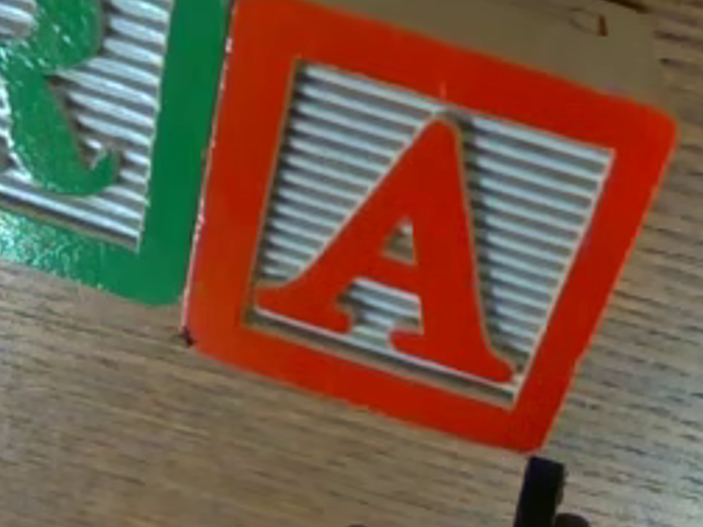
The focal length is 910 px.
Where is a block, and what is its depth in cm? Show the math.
Pixel: (442, 151)
Opposite edges: (219, 122), (629, 249)
Span in the image = √((629 - 219)² + (249 - 122)²) = 429 px
Physical span ≈ 2.9 cm
Distance from the camera = focal length × physical span / span in the image = 910 × 2.9 / 429 = 6.2 cm
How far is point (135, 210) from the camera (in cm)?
6.6
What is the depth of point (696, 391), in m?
0.100
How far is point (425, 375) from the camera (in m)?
0.069
